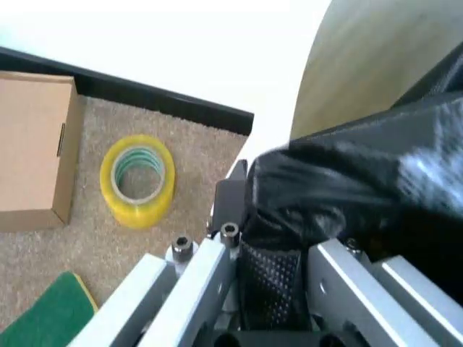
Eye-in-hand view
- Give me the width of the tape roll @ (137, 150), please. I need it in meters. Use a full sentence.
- The tape roll @ (137, 150) is approximately 0.119 metres in width.
